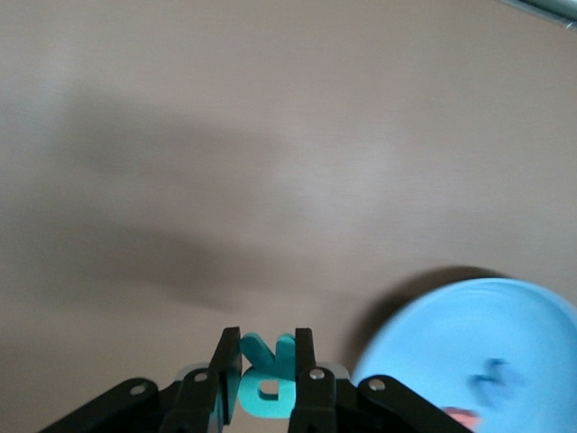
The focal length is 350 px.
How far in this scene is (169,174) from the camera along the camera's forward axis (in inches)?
9.36

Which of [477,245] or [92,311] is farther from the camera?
[477,245]

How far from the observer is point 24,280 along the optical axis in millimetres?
238

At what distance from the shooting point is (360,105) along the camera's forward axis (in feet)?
0.799

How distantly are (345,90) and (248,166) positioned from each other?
8.5cm

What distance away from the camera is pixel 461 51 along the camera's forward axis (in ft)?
0.803

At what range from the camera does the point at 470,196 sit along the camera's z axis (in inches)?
10.26

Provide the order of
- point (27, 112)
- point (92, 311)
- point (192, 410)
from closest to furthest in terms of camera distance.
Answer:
point (192, 410)
point (27, 112)
point (92, 311)

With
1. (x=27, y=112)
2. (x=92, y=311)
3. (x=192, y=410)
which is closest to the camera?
(x=192, y=410)

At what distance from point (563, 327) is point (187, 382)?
0.290m

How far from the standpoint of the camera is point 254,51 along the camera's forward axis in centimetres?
23.2

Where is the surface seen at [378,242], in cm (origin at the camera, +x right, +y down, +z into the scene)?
(6.5, 1.8, 25.9)

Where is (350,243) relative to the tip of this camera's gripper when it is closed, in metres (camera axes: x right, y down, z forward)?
(0.055, -0.041, 0.093)

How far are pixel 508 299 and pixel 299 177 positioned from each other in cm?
18.7

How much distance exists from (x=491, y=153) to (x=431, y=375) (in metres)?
0.177

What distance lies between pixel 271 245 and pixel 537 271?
21.2 cm

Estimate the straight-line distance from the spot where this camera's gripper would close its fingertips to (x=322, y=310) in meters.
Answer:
0.105

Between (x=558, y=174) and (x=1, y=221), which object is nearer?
(x=1, y=221)

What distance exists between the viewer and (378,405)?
0.328 ft

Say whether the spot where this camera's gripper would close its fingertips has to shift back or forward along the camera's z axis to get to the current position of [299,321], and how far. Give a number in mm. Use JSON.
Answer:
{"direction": "forward", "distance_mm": 98}

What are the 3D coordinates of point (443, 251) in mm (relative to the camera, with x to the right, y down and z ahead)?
(116, 25, 264)

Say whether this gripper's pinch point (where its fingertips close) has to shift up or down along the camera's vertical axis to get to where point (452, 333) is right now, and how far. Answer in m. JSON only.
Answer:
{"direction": "down", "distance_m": 0.030}

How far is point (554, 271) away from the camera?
10.85 inches

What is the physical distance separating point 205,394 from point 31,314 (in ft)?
0.680

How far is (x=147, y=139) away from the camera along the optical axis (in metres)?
0.233

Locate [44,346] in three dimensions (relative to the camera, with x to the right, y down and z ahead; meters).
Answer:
(-0.175, 0.092, 0.246)

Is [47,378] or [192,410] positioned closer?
[192,410]
